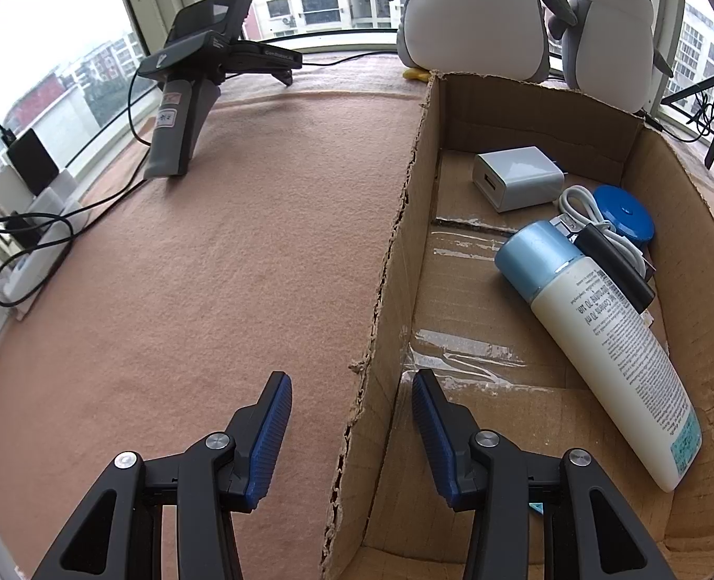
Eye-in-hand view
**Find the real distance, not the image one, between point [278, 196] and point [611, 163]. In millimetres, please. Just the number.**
241

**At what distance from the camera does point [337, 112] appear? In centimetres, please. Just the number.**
27.8

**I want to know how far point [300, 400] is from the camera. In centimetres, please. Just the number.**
13.8

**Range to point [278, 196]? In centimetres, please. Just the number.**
22.1

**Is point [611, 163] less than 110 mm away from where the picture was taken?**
no

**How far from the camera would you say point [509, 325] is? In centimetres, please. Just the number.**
13.2

